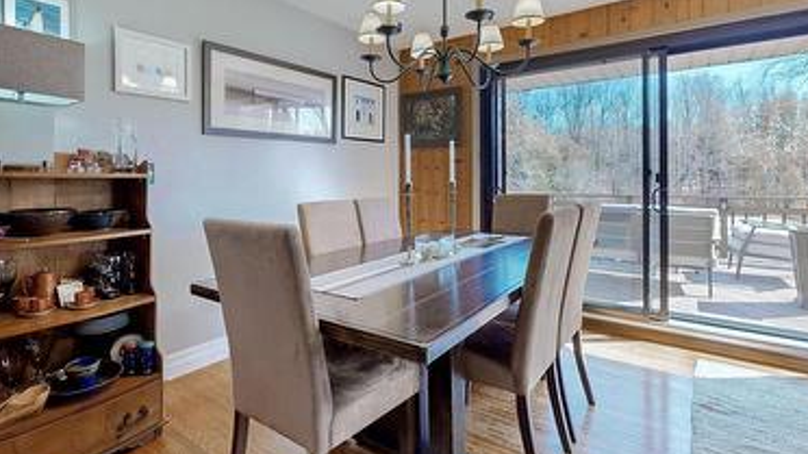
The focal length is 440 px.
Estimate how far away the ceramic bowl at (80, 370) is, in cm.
179.7
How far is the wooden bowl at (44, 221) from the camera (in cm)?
179.9
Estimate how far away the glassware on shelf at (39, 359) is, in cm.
188.2
